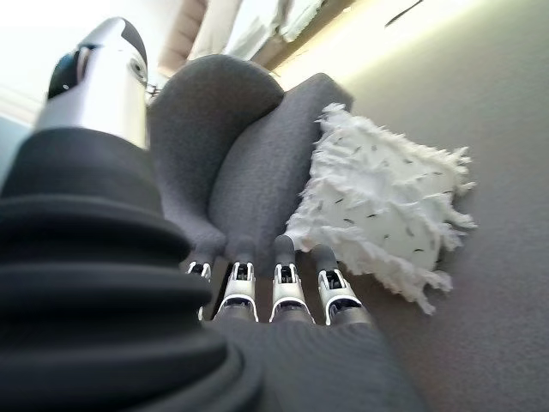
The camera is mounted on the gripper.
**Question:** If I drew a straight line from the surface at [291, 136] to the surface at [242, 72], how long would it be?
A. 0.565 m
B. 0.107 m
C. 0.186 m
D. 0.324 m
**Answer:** D

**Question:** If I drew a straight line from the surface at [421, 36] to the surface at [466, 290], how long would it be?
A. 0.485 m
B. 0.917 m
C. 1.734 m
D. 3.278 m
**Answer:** B

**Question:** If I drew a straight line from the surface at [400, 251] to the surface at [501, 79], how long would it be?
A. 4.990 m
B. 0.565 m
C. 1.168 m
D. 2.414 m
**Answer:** B

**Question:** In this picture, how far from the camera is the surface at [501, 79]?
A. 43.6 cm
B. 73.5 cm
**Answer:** B

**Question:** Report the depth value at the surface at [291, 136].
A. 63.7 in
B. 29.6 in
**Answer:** B

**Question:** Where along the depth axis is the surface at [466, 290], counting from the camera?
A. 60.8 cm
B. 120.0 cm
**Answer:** A

